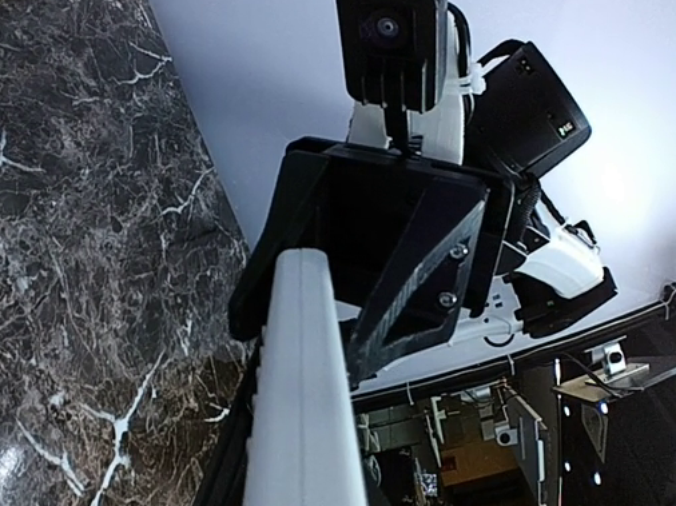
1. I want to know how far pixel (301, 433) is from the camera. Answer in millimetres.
~65 millimetres
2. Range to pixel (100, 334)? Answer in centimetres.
~31.8 centimetres
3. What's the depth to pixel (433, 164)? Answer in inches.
~7.4 inches
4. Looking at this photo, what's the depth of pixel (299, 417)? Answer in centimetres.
~6.8 centimetres
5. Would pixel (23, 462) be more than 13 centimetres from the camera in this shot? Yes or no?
yes
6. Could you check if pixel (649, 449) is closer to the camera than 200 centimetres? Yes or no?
no
